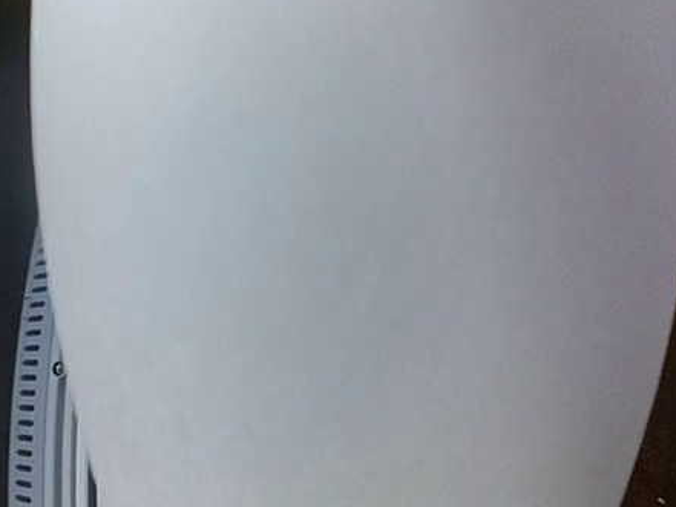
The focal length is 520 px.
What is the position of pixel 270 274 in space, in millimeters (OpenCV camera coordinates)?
(-6, 2, 45)

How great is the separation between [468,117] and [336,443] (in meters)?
0.03

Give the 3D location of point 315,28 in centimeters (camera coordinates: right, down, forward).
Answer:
(-0.2, -1.9, 4.0)

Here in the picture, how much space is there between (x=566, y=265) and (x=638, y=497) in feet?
0.74

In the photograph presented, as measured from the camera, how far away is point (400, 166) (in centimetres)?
4.3

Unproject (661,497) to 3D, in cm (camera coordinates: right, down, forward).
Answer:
(15.3, 11.8, 19.6)

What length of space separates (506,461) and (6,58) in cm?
66.2

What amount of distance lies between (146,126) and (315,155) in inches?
0.63

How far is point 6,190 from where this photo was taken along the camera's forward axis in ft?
1.33

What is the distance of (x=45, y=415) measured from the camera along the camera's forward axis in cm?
30.8

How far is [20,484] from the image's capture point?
11.57 inches

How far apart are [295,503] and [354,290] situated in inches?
0.94

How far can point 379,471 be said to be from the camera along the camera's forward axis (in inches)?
1.92

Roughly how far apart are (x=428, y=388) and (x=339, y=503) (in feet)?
0.05

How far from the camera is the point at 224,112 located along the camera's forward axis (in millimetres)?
42

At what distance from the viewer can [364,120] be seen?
42 millimetres

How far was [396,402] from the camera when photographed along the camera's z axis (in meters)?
0.05

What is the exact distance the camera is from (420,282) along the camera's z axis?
1.79 inches
